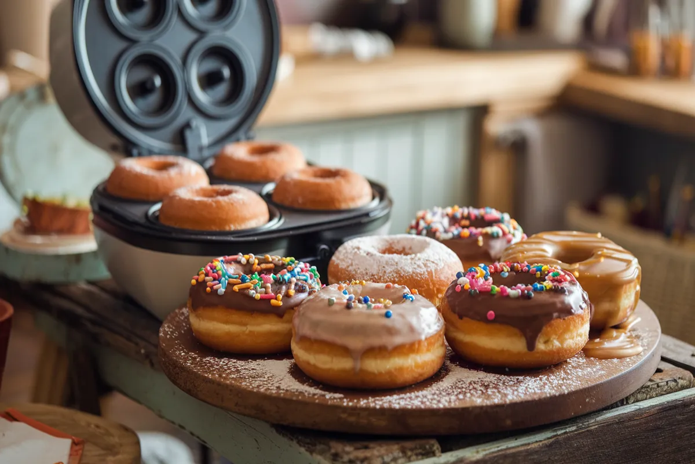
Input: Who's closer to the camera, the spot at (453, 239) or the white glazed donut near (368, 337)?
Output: the white glazed donut near (368, 337)
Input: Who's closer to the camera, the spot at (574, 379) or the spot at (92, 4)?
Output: the spot at (574, 379)
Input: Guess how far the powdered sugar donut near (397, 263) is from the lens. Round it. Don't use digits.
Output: thirty-two inches
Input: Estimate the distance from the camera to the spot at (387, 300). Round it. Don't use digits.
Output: thirty inches
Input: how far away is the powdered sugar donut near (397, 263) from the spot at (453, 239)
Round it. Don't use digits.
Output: three inches
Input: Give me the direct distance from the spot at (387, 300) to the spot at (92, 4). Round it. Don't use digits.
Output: fifteen inches
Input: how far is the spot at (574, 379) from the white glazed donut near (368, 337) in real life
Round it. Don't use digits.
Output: five inches
